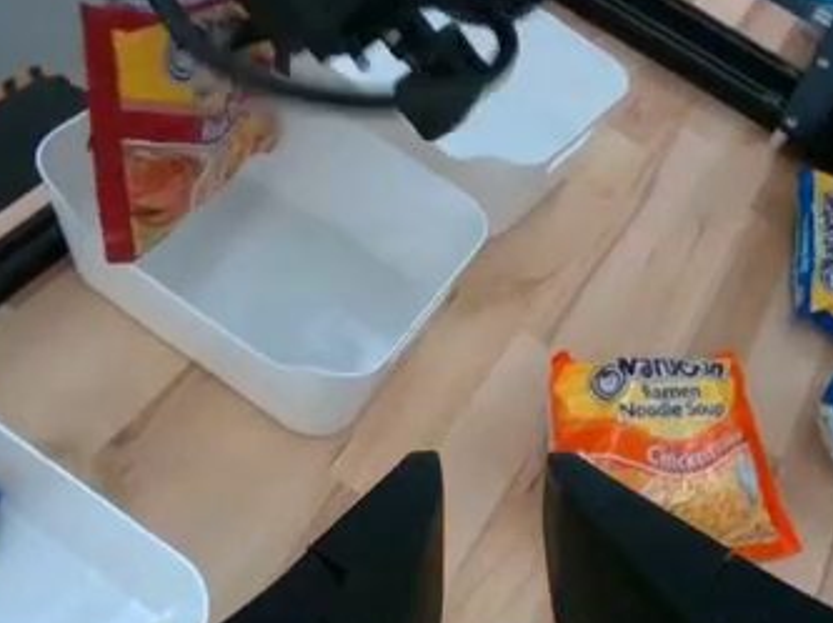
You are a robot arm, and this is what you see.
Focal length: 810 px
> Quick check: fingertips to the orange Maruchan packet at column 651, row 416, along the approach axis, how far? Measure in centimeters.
roughly 29.6 cm
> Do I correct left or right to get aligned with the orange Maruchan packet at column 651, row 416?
right
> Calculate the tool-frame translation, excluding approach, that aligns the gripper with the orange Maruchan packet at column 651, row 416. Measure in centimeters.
11.3 cm right; 12.5 cm down
